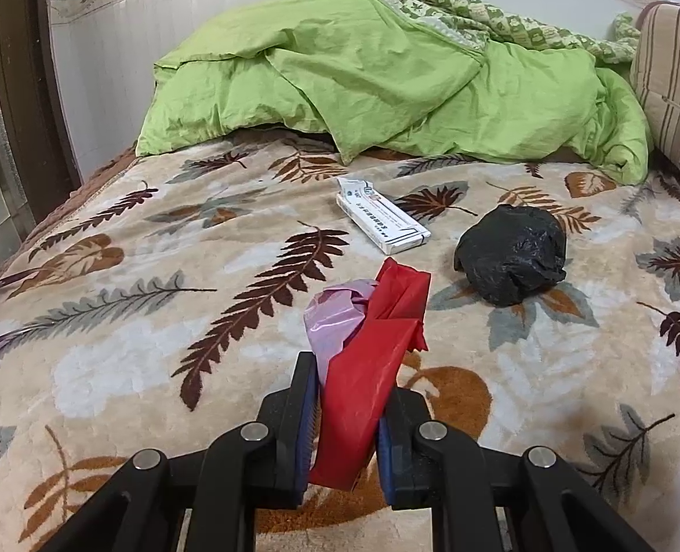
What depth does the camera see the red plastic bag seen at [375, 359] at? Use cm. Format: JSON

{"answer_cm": 9.3}

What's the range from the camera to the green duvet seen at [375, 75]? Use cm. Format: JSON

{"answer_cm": 50.8}

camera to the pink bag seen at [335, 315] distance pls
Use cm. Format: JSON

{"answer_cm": 10.9}

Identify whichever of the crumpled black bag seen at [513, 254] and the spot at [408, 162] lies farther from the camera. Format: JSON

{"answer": "spot at [408, 162]"}

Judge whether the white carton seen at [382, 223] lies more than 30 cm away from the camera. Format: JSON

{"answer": true}

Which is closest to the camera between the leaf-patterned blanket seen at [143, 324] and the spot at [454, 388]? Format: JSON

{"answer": "spot at [454, 388]"}

